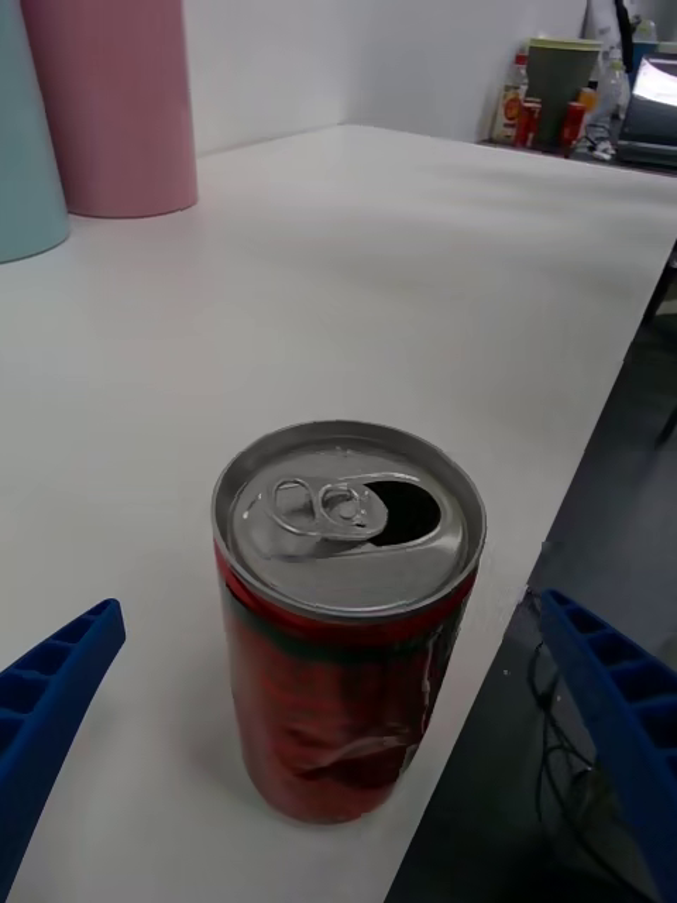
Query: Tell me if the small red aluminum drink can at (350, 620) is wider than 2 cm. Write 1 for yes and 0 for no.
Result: 1
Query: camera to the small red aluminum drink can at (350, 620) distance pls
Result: 3.6 in
